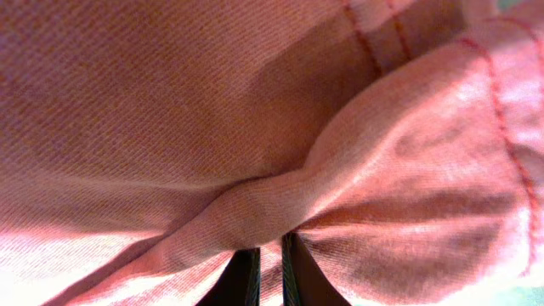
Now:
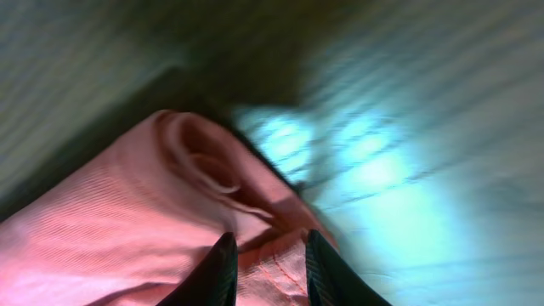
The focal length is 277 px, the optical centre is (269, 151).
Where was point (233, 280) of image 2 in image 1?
on the gripper
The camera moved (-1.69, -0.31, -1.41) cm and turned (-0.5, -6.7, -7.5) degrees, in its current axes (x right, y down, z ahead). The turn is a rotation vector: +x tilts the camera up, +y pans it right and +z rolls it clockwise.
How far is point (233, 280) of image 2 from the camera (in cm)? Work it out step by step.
Same point in image 1: it moves with the camera, so can't triangulate
Estimated depth ≈ 8.9 cm
